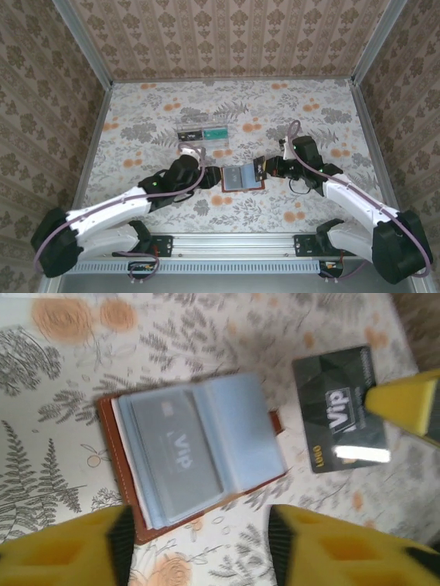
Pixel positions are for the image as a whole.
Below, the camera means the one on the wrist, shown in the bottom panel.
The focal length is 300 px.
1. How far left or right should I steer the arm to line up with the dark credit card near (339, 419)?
Right 10.0 centimeters.
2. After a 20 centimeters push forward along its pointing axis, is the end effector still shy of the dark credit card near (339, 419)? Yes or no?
No.
